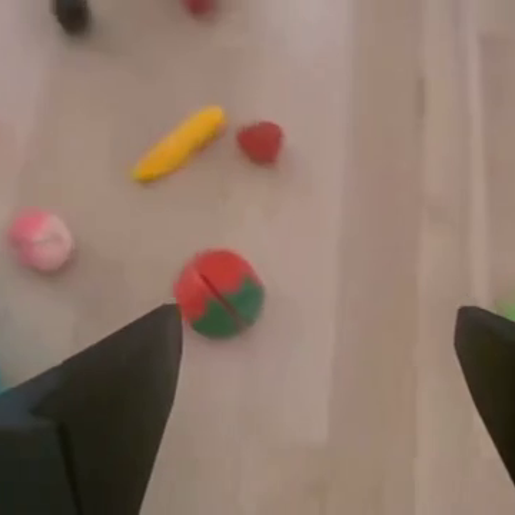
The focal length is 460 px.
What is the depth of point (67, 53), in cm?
28.5
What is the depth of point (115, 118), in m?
0.277
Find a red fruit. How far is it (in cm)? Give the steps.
Pixel: (259, 136)
Endpoints: (239, 143), (281, 143)
Size in the image = 281 − 239 = 42 px
True size ≈ 2.5 cm
Depth = focal length × true size / size in the image = 460 × 2.5 / 42 = 27.4 cm
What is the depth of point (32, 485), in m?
0.049
